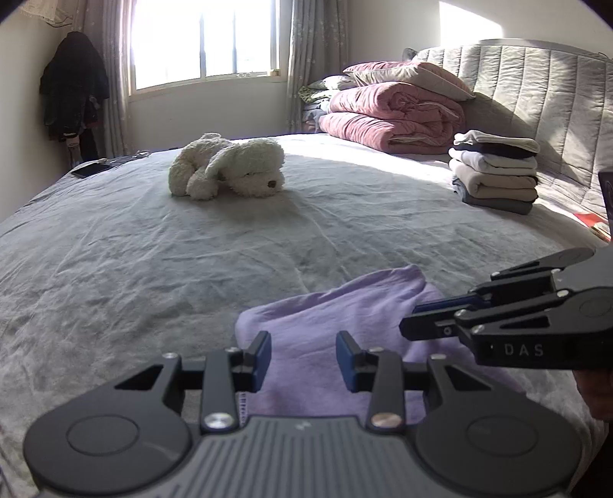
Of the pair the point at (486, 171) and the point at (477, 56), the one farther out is the point at (477, 56).
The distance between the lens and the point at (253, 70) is 2186 mm.
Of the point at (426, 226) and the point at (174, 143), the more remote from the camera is the point at (174, 143).
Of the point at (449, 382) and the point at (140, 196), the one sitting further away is the point at (140, 196).
